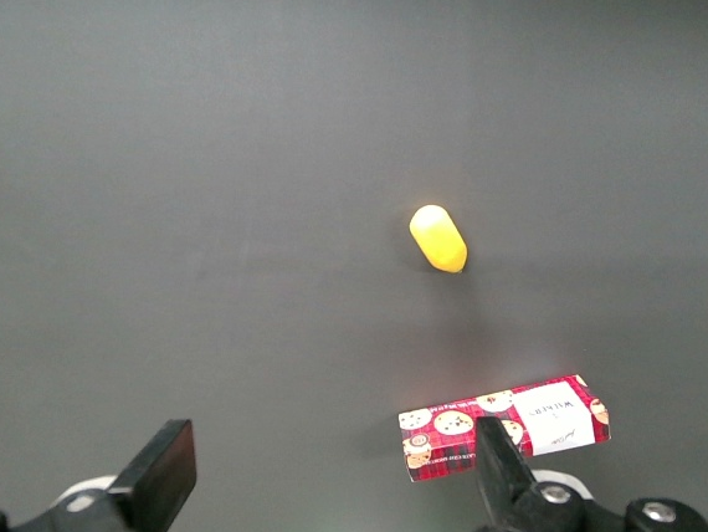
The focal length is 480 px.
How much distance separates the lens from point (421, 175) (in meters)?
0.561

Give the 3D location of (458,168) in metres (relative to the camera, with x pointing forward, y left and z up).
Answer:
(0.558, -0.122, 0.114)

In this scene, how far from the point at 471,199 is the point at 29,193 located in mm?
523

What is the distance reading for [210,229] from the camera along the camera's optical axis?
1.913ft

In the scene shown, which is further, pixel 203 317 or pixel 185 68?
pixel 203 317

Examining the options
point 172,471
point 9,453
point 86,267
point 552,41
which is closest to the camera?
point 172,471

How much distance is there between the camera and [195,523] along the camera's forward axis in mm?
685

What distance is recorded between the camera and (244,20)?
524 millimetres

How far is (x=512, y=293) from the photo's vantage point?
0.590 m

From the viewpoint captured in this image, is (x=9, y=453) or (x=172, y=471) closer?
(x=172, y=471)

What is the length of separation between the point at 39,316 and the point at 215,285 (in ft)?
0.742

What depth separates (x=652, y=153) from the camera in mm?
551

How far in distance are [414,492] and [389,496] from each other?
1.37 inches

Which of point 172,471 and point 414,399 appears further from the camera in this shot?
point 414,399

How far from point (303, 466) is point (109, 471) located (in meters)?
0.289

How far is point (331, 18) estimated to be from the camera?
52.2cm

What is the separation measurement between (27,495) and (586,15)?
36.45 inches

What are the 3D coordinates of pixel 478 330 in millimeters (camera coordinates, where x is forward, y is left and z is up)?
(600, -157, -80)

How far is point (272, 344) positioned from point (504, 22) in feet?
1.518

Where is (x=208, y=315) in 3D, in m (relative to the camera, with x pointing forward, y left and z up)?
(0.606, 0.182, -0.061)

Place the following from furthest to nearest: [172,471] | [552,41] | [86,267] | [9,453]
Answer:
[9,453] > [86,267] > [552,41] > [172,471]

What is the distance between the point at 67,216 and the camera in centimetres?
58.3

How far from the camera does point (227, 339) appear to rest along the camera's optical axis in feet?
2.011
